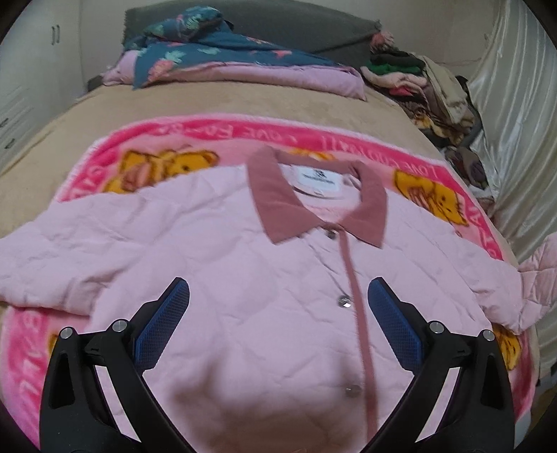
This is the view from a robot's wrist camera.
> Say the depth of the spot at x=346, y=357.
18.0 centimetres.
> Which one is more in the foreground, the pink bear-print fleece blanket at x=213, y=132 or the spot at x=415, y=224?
The spot at x=415, y=224.
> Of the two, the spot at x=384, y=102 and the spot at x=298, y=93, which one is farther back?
The spot at x=384, y=102.
